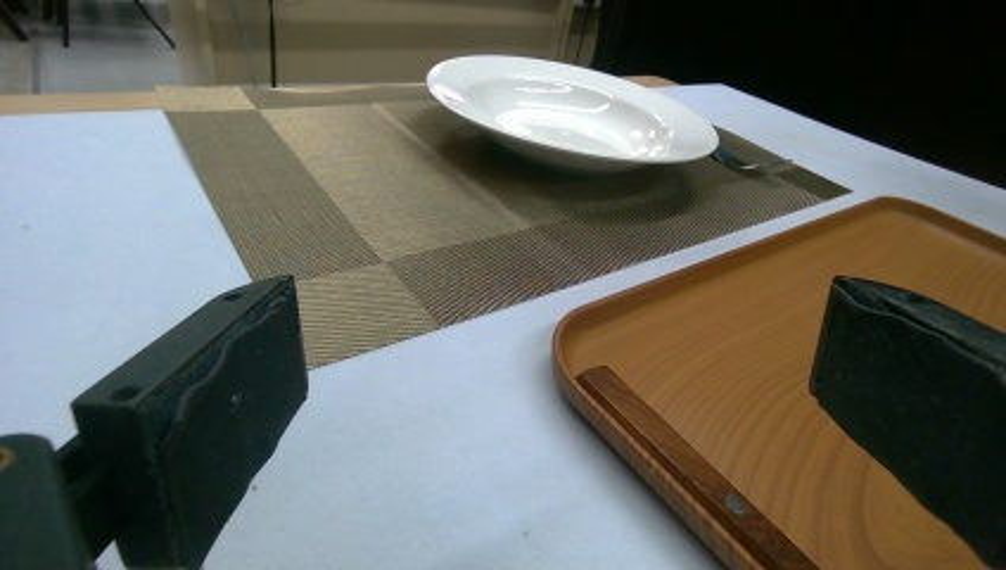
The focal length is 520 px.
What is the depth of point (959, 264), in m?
0.337
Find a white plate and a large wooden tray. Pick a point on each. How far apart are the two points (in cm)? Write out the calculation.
White plate: at (589, 124), depth: about 42.9 cm
Large wooden tray: at (686, 352), depth: about 21.8 cm
Difference in the image plane: about 16.2 cm
Depth difference = 42.9 - 21.8 = 21.1 cm
Straight-line distance = sqrt(difference in the image plane^2 + depth difference^2) = sqrt(16.2^2 + 21.1^2) = 26.6 cm
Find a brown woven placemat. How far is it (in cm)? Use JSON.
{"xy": [423, 231], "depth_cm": 26.6}
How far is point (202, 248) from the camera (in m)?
0.224
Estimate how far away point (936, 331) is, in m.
0.069
